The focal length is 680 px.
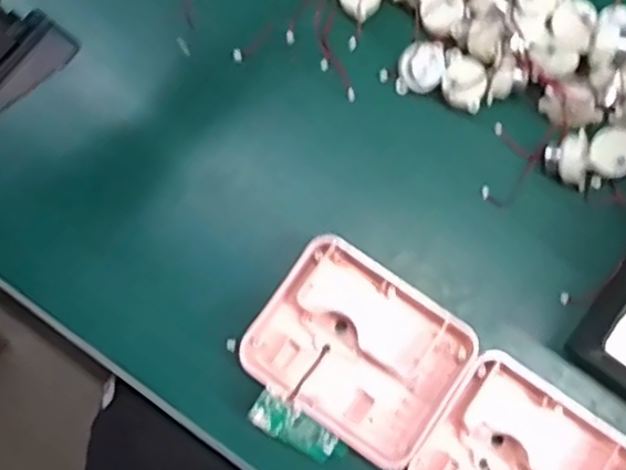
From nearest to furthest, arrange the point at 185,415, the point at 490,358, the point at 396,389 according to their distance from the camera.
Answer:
the point at 490,358 < the point at 396,389 < the point at 185,415

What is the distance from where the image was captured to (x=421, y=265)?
19.08 inches

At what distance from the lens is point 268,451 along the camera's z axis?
56.3 cm

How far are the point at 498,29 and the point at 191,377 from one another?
13.95 inches

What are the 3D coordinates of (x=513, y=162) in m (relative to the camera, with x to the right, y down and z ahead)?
(0.144, -0.052, 0.472)

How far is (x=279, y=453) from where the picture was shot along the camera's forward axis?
0.562 meters

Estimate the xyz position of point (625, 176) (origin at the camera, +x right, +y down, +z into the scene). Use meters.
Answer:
(0.218, -0.041, 0.452)

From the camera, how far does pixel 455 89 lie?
46.8 centimetres

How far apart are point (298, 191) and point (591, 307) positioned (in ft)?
0.763

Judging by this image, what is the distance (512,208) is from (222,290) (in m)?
0.236

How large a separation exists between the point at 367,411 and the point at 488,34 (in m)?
0.270

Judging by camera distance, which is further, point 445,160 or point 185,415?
point 185,415

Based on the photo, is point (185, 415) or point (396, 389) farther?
point (185, 415)

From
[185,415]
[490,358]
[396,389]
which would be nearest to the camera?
[490,358]

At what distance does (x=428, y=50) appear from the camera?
0.473 m

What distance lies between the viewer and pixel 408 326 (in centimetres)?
46.7

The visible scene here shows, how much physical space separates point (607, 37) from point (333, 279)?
252 millimetres

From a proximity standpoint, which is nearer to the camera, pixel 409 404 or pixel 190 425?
pixel 409 404

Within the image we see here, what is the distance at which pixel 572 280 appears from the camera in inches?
18.15

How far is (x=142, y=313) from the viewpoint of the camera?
57.0 centimetres

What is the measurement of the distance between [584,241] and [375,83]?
19.0 centimetres

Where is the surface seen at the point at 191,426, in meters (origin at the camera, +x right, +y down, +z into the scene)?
(-0.095, 0.153, 0.573)

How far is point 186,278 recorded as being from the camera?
22.16 inches
